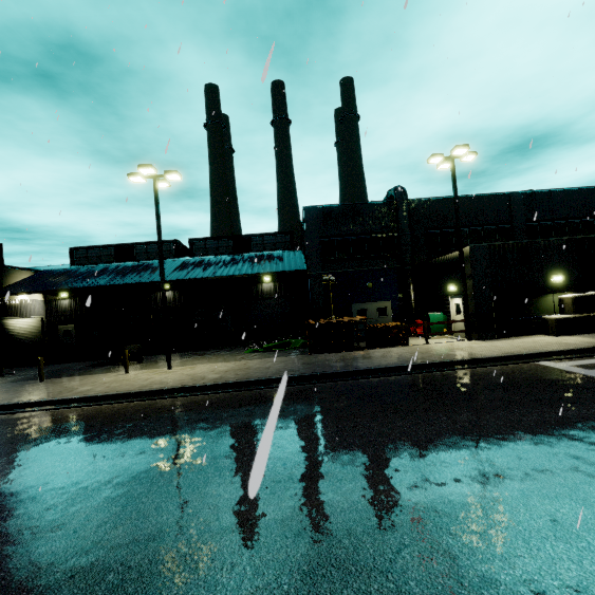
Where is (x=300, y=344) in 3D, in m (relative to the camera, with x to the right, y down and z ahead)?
(0.26, 3.03, 21.95)

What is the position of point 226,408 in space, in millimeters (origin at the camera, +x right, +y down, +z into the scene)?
(-2088, 3319, 10217)

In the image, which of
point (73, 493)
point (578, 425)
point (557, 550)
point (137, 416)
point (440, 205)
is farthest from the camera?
point (440, 205)

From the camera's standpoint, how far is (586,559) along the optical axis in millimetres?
3338

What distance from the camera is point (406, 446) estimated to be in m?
6.38

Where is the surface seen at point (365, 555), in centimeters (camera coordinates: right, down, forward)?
(77, 289, 376)

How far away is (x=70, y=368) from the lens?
22.8 m

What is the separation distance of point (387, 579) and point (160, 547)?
109 inches

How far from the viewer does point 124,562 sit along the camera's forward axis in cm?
411

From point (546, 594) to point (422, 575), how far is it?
1.10 m

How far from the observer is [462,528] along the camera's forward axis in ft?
13.1

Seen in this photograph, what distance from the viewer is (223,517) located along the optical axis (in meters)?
4.78

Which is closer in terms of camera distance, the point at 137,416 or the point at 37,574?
the point at 37,574

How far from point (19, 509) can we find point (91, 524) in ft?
5.31

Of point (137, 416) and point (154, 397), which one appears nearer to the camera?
point (137, 416)

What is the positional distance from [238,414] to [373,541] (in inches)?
239

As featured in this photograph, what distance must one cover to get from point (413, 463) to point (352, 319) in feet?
40.6

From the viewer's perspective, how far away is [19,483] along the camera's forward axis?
21.6ft

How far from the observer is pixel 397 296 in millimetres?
25304

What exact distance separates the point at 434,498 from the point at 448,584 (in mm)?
1482

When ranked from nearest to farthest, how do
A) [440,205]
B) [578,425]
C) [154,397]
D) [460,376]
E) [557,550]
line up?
[557,550] < [578,425] < [460,376] < [154,397] < [440,205]

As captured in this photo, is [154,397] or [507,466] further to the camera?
[154,397]

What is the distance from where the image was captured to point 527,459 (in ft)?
17.8
